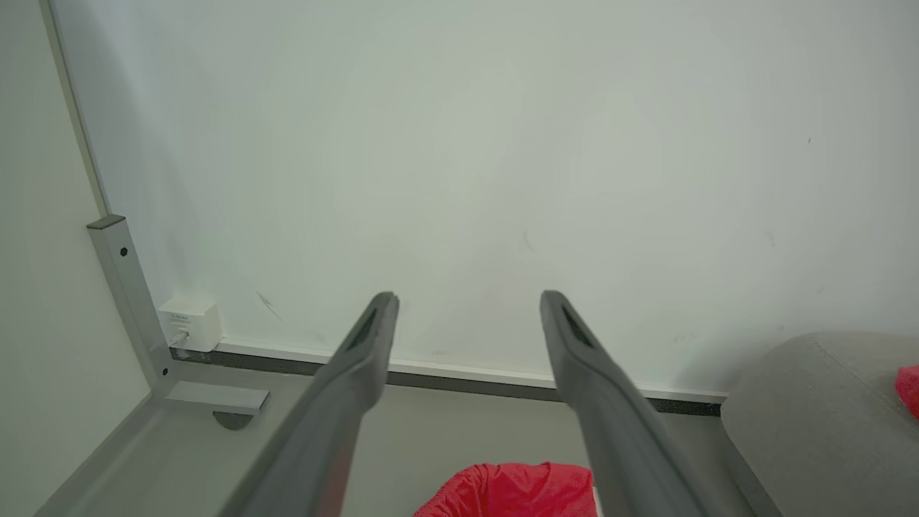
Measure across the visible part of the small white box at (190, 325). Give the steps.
True span: about 9.9 cm
Edges: (190, 299), (190, 349)
Span in the image = 349 - 299 = 50 px
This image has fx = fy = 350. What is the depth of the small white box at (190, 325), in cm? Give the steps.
Depth = focal length * true span / span in the image = 350 * 9.9 / 50 = 69.3 cm
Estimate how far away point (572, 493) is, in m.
0.45
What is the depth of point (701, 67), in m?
0.48
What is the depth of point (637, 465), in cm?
5.8
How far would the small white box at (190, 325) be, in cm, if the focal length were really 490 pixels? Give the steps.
Depth = focal length * true span / span in the image = 490 * 9.9 / 50 = 97.0 cm
